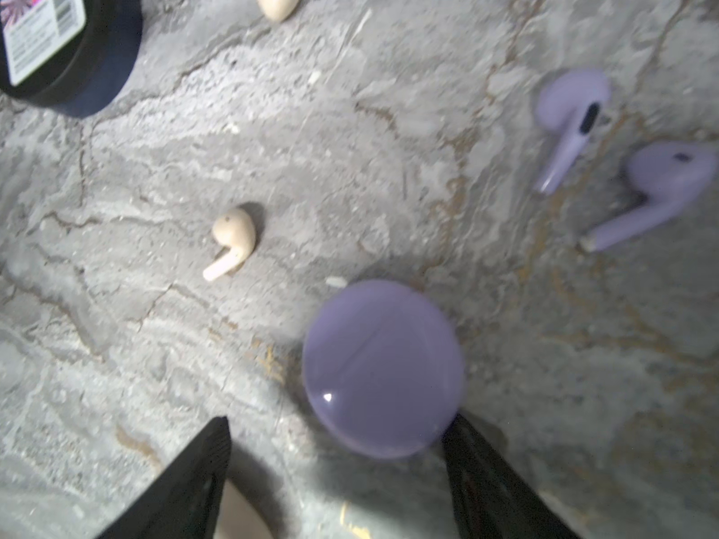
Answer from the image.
farthest of the round lilac charging case near (384, 368) and the cream earbud near (231, 240):
cream earbud
the cream earbud near (231, 240) distance from the round lilac charging case near (384, 368) (m):
0.072
3D distance between pixel (540, 220) and pixel (551, 223) (m):
0.003
